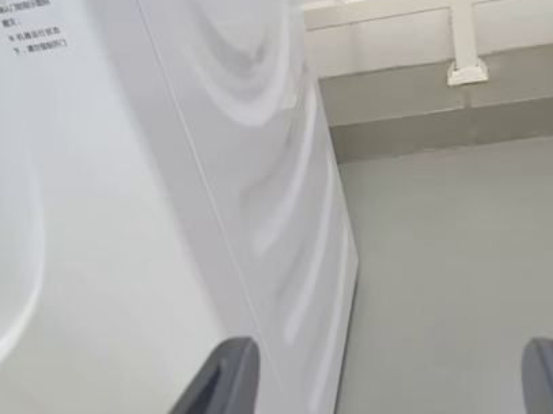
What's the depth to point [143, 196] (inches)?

15.7 in

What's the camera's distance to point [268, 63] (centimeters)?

59.7 cm

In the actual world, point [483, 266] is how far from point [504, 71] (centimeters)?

51.4 cm

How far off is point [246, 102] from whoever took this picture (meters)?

0.533 m

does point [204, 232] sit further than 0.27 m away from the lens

Yes

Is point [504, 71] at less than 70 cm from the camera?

No

